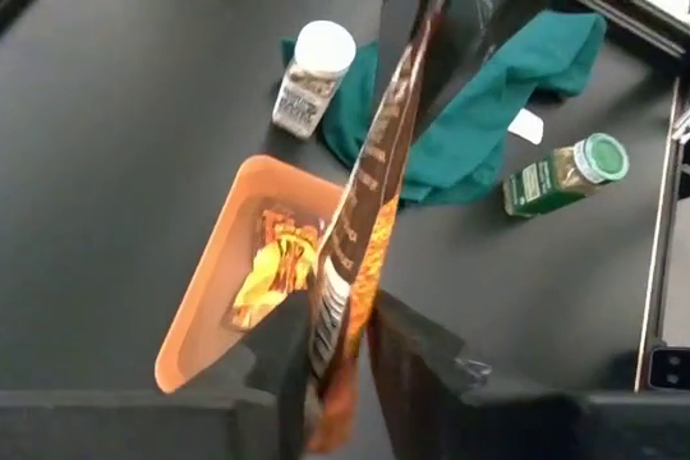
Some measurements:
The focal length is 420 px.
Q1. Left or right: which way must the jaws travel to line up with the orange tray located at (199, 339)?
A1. Left.

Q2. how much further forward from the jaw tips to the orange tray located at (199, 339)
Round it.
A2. 18 cm.

